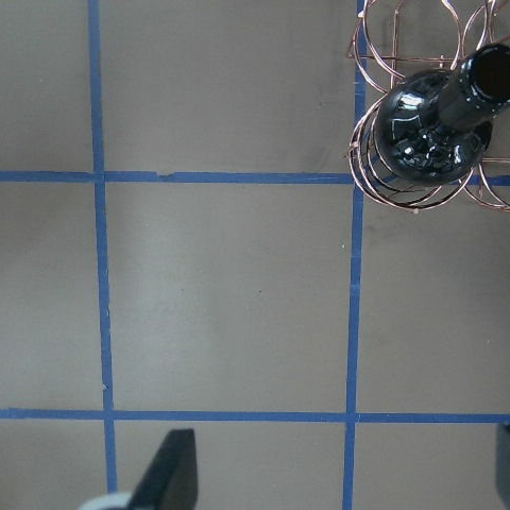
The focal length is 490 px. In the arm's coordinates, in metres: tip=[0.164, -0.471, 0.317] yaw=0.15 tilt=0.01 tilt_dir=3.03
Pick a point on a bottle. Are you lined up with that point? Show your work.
Bottle: at (432, 130)
Going straight down, the gripper lands at: (322, 285)
Gap right in the image ≈ 0.059 m
Gap up in the image ≈ 0.116 m
Image right, in the arm's axes = (cos(yaw), sin(yaw)) = (cos(0.15), sin(0.15)) = (0.989, 0.149)
Image up, in the arm's axes = (-sin(yaw), cos(yaw)) = (-0.149, 0.989)
Move = gap right × image right + gap up × image up = 0.059 × (0.989, 0.149) + 0.116 × (-0.149, 0.989) = (0.041, 0.124) m
Target = tip + move = (0.164, -0.471) + (0.041, 0.124) = (0.205, -0.347) m
Length of the move = √(0.041² + 0.124²) = 0.131 m
Lined up (within 0.02 m)? 0.131 ≥ 0.02, so no
